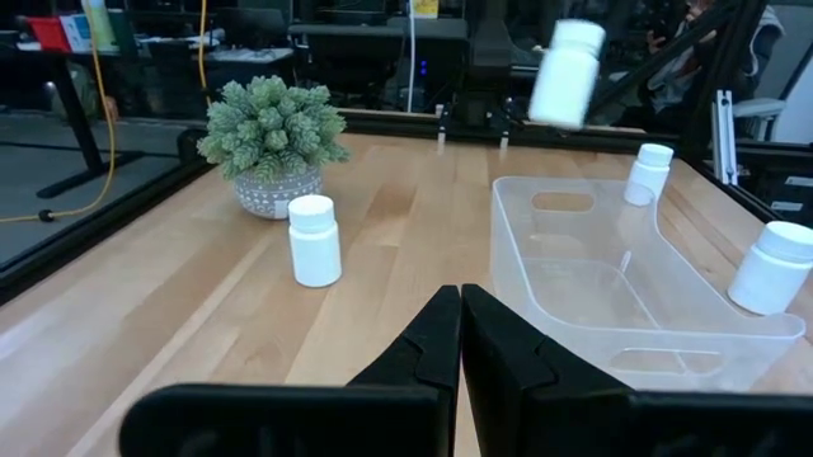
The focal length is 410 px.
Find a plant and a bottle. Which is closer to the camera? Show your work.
Plant: at (275, 126), depth ≈ 39.7 cm
Bottle: at (314, 227), depth ≈ 33.5 cm
Depths: 33.5 < 39.7
Answer: bottle
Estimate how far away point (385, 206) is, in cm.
50.8
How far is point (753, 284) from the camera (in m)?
0.344
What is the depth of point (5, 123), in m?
3.869
